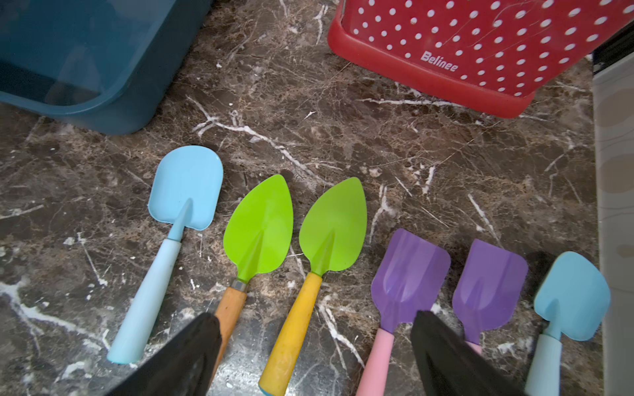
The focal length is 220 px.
(1) If someone meant to list the blue shovel at (x=186, y=188) and the purple shovel at (x=408, y=270) from left to right but mistakenly went right to left, which would they name first, the blue shovel at (x=186, y=188) or the purple shovel at (x=408, y=270)?
Solution: the purple shovel
(2) Counting pixel columns from the left edge, does the blue shovel at (x=186, y=188) come after the middle column?
Solution: no
(3) If the image were displayed upside down on a monitor, which of the blue shovel at (x=186, y=188) or the purple shovel at (x=408, y=270) would a viewer see further down the screen?
Solution: the blue shovel
